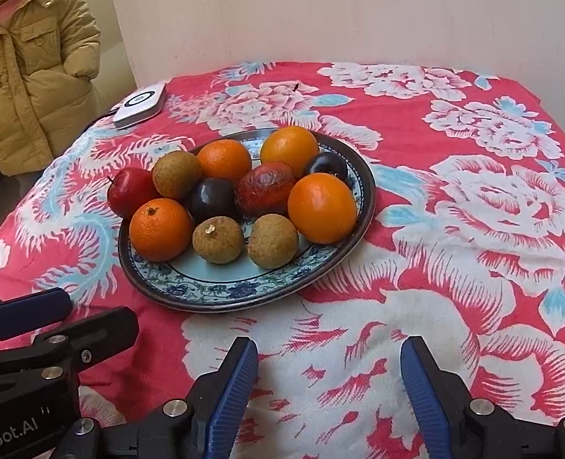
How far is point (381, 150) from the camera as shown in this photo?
0.22m

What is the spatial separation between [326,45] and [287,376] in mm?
388

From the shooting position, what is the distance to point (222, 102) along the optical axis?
0.34 metres

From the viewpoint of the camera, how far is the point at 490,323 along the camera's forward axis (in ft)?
0.38

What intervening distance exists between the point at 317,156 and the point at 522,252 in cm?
12.2

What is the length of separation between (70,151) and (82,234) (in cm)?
20.8

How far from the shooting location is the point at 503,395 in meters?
0.09

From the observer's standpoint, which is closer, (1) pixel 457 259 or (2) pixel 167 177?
(1) pixel 457 259

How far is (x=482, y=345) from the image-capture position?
110mm

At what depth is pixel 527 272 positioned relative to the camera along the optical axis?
0.424 feet

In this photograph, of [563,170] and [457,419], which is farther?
[563,170]

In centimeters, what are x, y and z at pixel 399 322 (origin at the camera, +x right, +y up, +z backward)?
(4.8, -3.8, -12.6)

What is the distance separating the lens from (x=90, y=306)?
0.16 meters

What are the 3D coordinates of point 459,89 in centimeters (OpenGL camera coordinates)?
(18.9, 16.2, -30.3)

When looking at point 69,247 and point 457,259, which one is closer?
point 457,259

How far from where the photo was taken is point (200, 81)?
40.5 cm

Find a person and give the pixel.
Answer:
[23,76]

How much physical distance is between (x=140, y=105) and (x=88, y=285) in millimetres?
256
